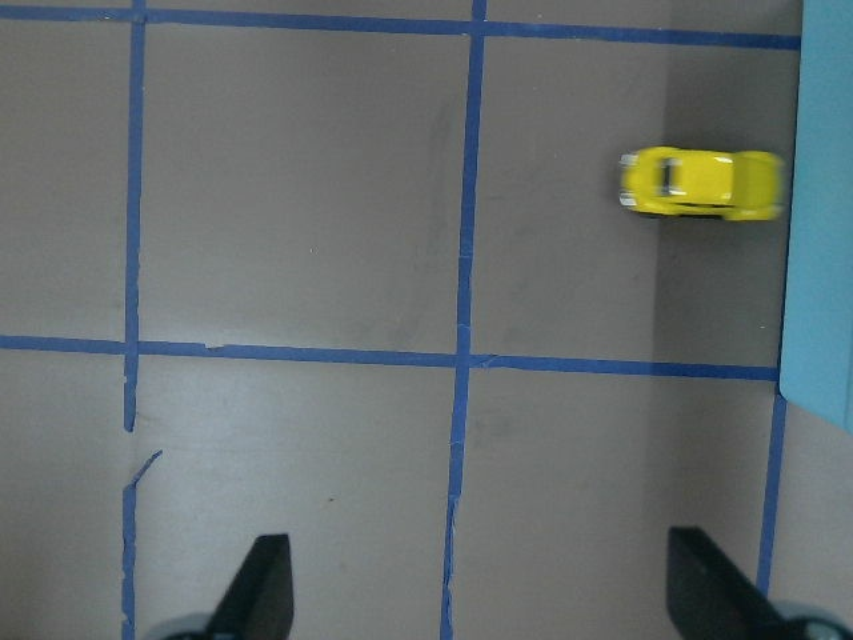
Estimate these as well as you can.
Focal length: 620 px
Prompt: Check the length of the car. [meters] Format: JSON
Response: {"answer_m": 0.110}

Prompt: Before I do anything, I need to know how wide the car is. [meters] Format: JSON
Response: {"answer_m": 0.043}

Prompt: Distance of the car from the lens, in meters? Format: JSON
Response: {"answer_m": 0.423}

